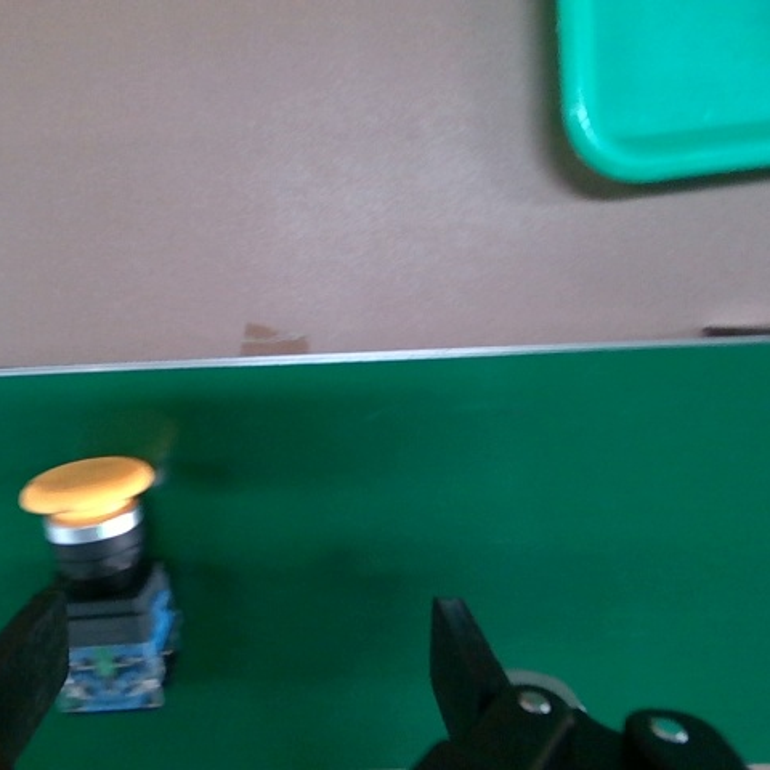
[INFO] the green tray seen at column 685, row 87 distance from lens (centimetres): 26
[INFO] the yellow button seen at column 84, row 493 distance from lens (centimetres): 19
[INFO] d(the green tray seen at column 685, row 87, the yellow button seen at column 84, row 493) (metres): 0.28
